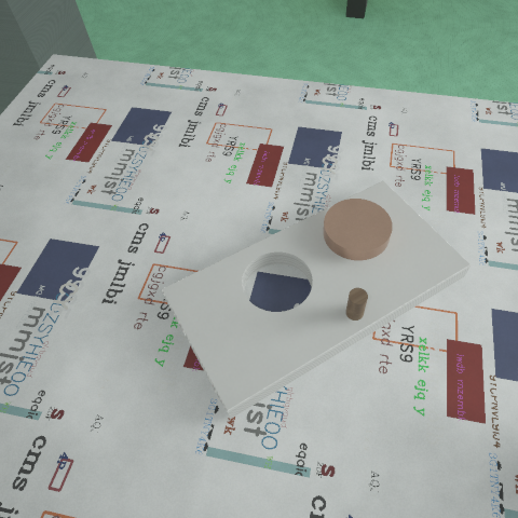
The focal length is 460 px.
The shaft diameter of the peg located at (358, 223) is 46 mm.
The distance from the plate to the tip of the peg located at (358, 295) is 20 mm.
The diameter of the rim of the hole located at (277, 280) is 46 mm.
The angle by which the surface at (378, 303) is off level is 0 deg.
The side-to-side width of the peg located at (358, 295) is 11 mm.
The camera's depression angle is 55 deg.
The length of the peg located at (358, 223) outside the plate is 11 mm.
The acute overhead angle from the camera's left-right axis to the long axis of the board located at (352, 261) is 30 deg.
